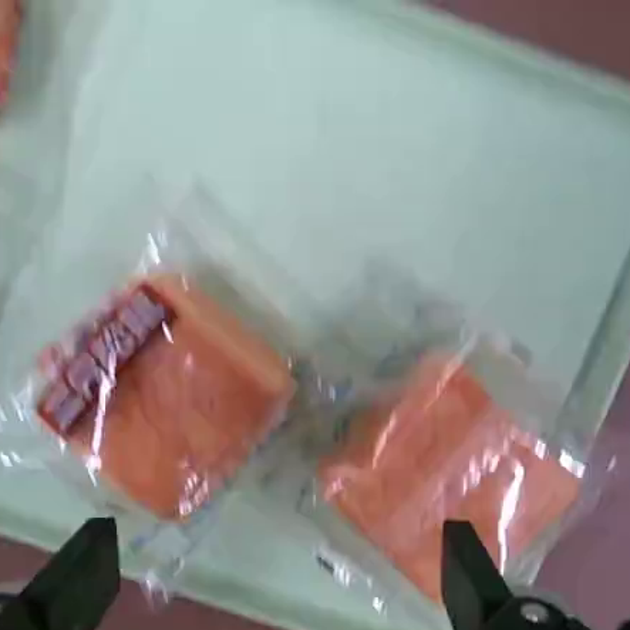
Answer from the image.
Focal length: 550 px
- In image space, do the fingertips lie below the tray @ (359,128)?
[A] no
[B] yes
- B
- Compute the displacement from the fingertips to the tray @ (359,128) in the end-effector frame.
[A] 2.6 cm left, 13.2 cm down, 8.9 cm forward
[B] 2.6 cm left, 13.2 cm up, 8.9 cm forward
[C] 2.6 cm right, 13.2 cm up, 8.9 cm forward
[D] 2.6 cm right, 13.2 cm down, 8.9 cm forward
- C
